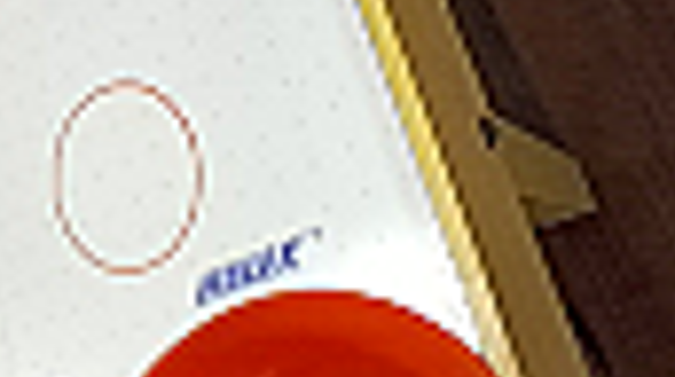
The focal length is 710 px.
Prompt: From point (317, 192), how far is the printed red circle @ (121, 168)? I need it in inches. No need to be exact. Reply in plain English.
Response: A straight line from point (317, 192) to the printed red circle @ (121, 168) would be 6 inches long.

Prompt: From point (341, 98), how far is point (215, 74)? I need it in inches. No need to be exact. Reply in plain English.
Response: A straight line from point (341, 98) to point (215, 74) would be 3 inches long.

Prompt: From point (647, 137), how far is point (663, 302)? I need it in inches. No need to be exact. Reply in plain English.
Response: A straight line from point (647, 137) to point (663, 302) would be 10 inches long.

Prompt: From point (647, 310), how far is point (98, 43)? I need it in inches. No need to be exact. Reply in plain English.
Response: A straight line from point (647, 310) to point (98, 43) would be 34 inches long.

Prompt: State how much farther from the camera the printed red circle @ (121, 168) is than point (317, 192). I need it in inches. No need to be exact. Reply in plain English.
Response: With point (317, 192) set to zero depth, the printed red circle @ (121, 168) sits at 3 inches.

Prompt: From where this photo was taken, how far away is point (341, 98)? I need it in inches. No need to be exact. Reply in plain English.
Response: The camera is separated from point (341, 98) by 15 inches.

